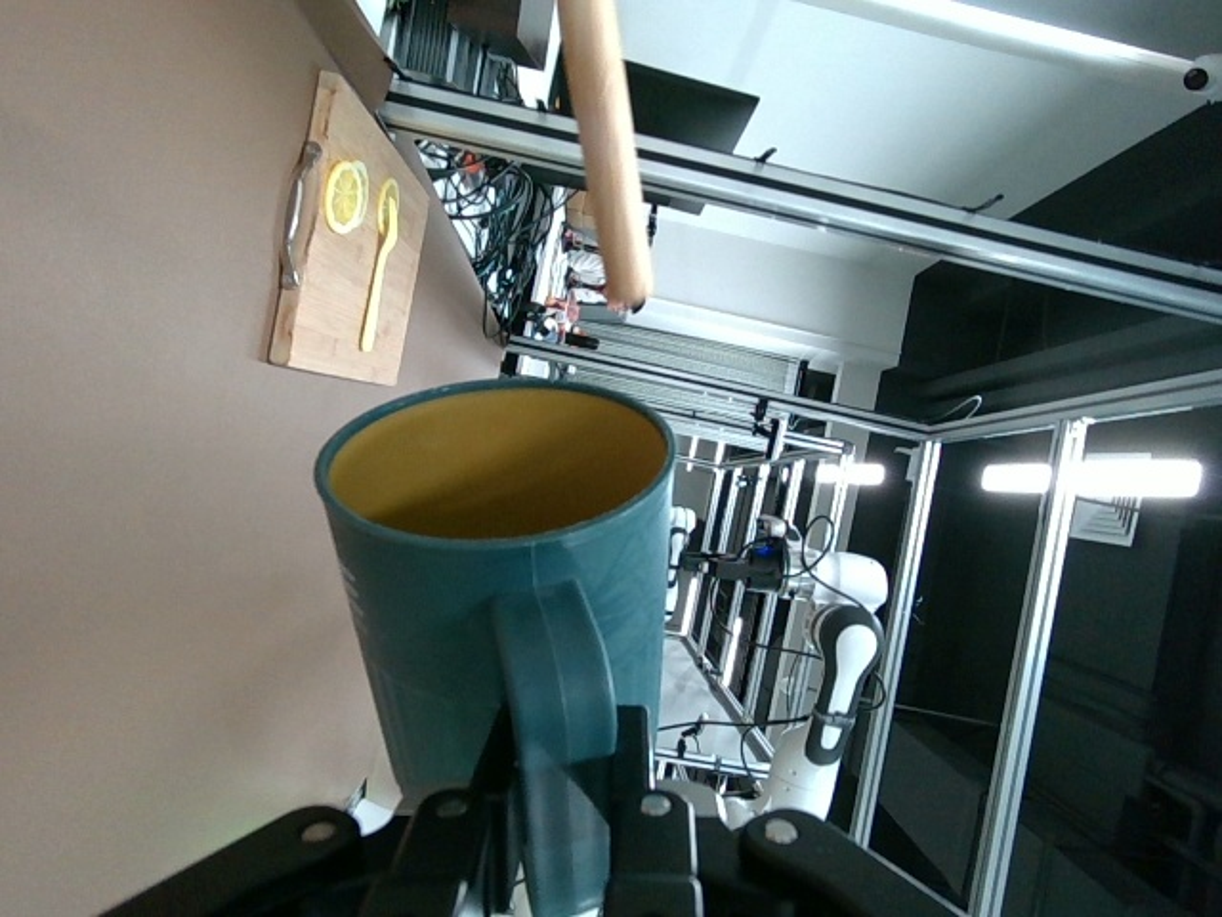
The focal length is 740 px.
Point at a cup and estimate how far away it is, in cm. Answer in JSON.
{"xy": [499, 507], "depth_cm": 21.0}
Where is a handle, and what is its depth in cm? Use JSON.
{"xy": [613, 201], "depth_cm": 13.7}
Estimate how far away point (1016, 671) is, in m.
1.364
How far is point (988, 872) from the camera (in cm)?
137.8
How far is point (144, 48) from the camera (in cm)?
38.7
